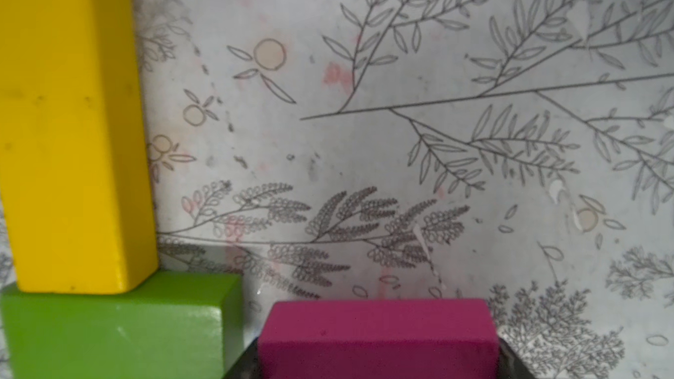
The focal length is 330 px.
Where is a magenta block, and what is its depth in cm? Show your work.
Position in the image: (375, 362)
Endpoints: (261, 364), (497, 361)
Size in the image = sqrt((497 - 261)^2 + (364 - 361)^2) = 236 px
Actual size ≈ 5.8 cm
Distance = focal length * actual size / size in the image = 330 * 5.8 / 236 = 8.1 cm
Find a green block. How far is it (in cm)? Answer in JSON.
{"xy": [158, 337], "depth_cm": 9.3}
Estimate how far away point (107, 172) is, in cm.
8.4
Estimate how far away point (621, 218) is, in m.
0.106
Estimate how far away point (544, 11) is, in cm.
9.3
